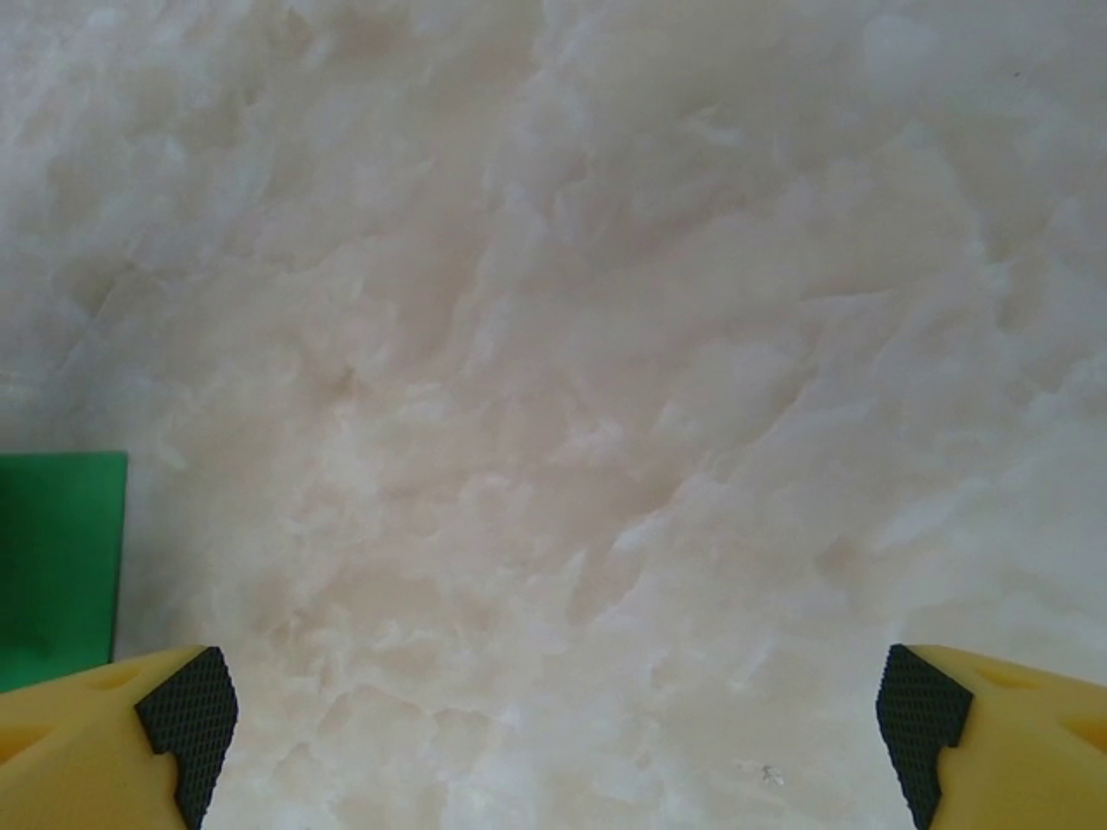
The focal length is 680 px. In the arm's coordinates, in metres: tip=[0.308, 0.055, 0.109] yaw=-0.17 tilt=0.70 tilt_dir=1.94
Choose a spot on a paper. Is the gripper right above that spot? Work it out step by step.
Paper: pixel (61, 554)
Going straight down, the gripper lands at: (704, 596)
Offset right in the picture ~ -0.271 m
Offset up in the picture ~ 0.007 m
Picture right, in the arm's axes = (cos(yaw), sin(yaw)) = (cos(-0.17), sin(-0.17)) = (0.986, -0.169)
Picture up, in the arm's axes = (-sin(yaw), cos(yaw)) = (0.169, 0.986)
Move = offset right * picture right + offset up * picture up = -0.271 * (0.986, -0.169) + 0.007 * (0.169, 0.986) = (-0.266, 0.053) m
Target = tip + move = (0.308, 0.055) + (-0.266, 0.053) = (0.042, 0.108) m
Distance to move = sqrt((-0.266)**2 + 0.053**2) = 0.271 m
Lined up (within 0.02 m)? 0.271 >= 0.02, so no
